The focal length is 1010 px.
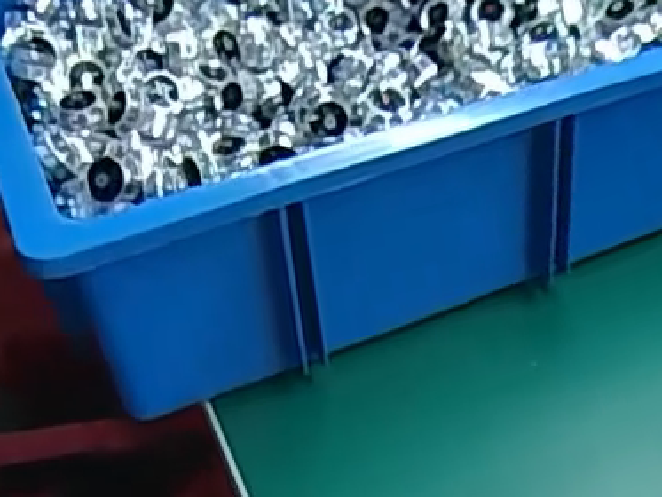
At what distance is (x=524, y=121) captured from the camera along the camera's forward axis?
42.3 cm

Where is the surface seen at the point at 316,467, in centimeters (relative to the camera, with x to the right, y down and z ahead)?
(-0.5, 9.1, 42.2)

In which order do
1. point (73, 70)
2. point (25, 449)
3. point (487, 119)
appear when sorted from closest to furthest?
point (487, 119), point (73, 70), point (25, 449)

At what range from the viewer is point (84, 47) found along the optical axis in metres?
0.587

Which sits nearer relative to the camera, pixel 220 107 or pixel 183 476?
pixel 220 107

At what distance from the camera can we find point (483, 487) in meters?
0.406

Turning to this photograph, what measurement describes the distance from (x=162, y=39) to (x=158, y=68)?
31 millimetres

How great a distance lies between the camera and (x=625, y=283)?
49.1cm

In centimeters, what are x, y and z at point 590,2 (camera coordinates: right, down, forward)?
(16.3, -15.5, 61.9)

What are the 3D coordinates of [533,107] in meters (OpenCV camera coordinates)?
(0.086, -0.060, 0.421)

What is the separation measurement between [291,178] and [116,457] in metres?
0.481

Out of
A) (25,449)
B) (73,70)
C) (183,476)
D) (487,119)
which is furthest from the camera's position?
(25,449)

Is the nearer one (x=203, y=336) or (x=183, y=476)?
(x=203, y=336)

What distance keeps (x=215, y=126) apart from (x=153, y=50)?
6.2cm

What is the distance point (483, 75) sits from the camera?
0.517m

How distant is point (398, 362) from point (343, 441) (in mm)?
53

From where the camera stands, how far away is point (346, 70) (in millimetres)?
494

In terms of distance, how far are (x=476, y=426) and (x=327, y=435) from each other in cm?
6.4

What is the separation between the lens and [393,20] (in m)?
0.651

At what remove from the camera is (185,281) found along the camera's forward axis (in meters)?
0.405

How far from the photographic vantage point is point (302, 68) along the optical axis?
0.609 meters

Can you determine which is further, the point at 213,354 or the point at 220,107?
the point at 220,107

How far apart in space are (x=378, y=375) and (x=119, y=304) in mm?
127
